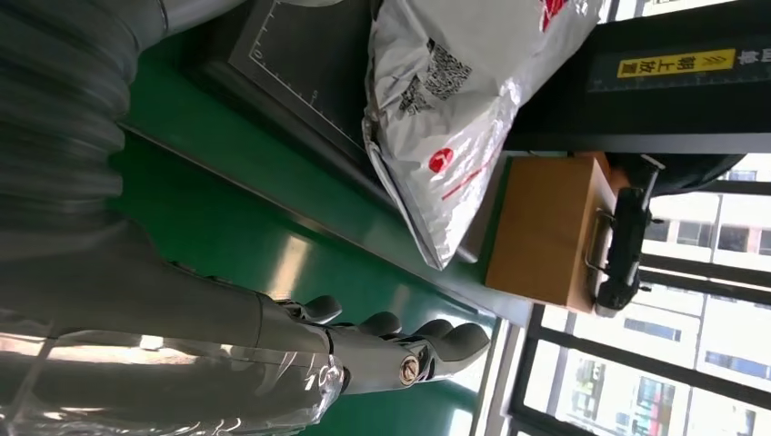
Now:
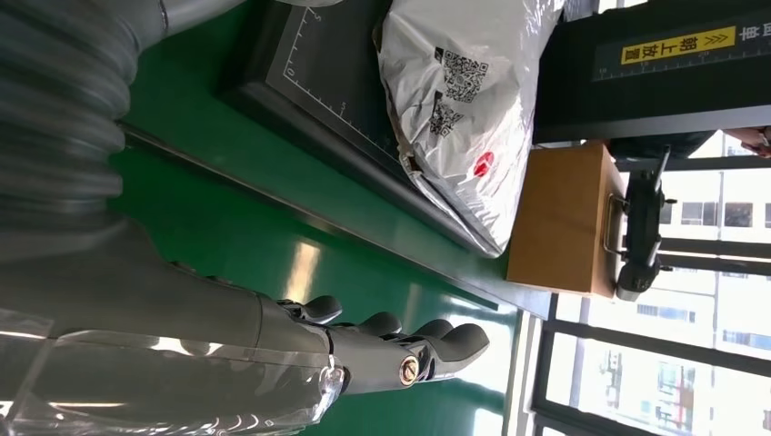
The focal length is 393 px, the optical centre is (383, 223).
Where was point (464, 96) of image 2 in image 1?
[441, 93]
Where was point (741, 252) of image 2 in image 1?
[732, 276]
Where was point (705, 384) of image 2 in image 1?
[682, 403]
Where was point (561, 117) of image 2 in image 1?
[550, 125]
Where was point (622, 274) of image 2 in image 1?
[601, 290]
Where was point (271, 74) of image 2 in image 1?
[235, 54]
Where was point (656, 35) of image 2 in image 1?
[656, 51]
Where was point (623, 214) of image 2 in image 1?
[610, 230]
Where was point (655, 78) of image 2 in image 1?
[650, 95]
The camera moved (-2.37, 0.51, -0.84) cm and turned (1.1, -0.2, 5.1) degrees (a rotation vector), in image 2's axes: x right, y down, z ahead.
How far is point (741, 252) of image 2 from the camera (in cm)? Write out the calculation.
Same point in image 1: (732, 276)
Lens distortion: small
Without the rotation = (732, 276) rotated by (-1.1, 0.2, -5.1) degrees = (739, 252)
Shift in x = 739 - 741 = -2 px, too small to triangulate
Depth by eye ≈ 267.6 cm
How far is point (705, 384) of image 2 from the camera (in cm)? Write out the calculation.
Same point in image 1: (682, 403)
Lens distortion: small
Without the rotation = (682, 403) rotated by (-1.1, 0.2, -5.1) degrees = (702, 385)
Shift in x = 702 - 705 = -3 px, too small to triangulate
Depth by eye ≈ 237.8 cm
